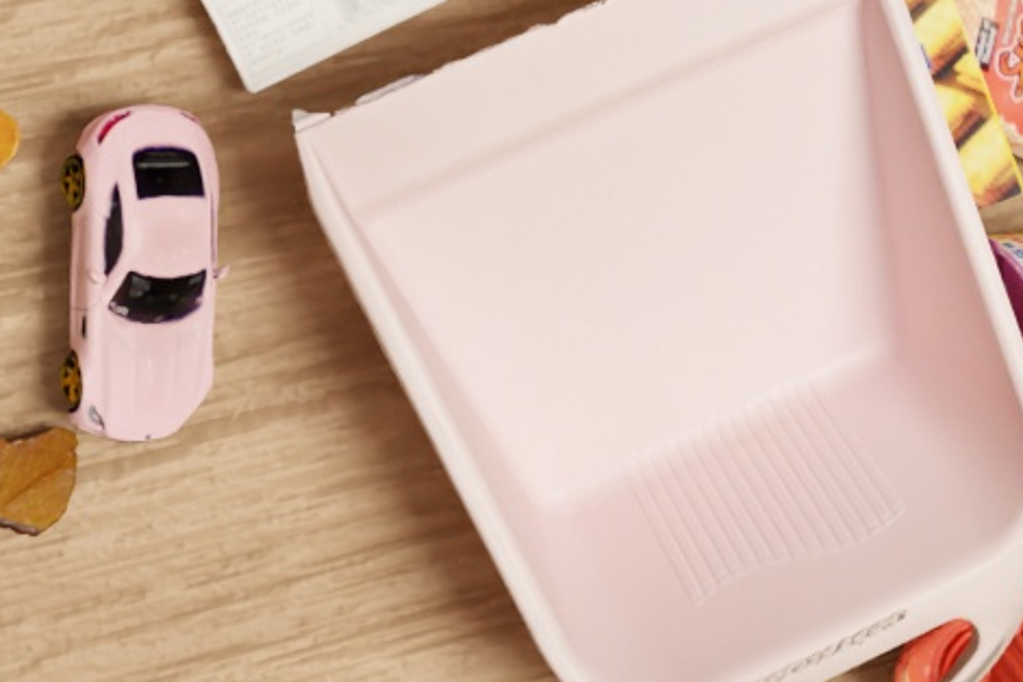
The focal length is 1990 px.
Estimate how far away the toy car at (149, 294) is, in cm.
71.9
